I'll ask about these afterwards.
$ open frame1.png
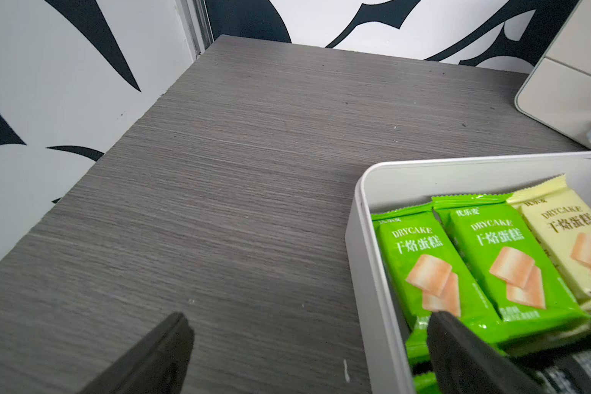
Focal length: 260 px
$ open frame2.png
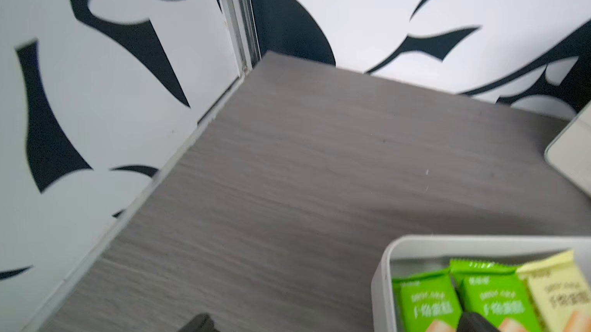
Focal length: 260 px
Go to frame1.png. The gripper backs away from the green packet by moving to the left.
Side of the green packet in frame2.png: right.
